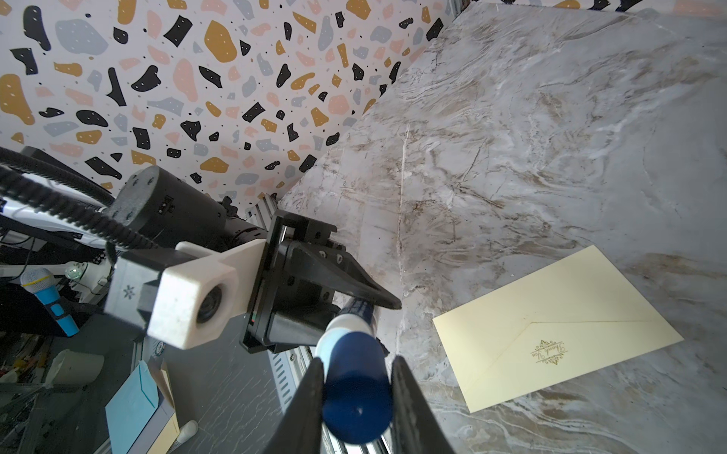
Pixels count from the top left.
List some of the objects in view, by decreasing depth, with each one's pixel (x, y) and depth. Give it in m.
- light blue envelope: [128, 412]; 0.584 m
- cream paper envelope: [169, 434]; 0.500 m
- cream paper envelope: [576, 315]; 0.295 m
- blue and white flashlight: [358, 406]; 0.082 m

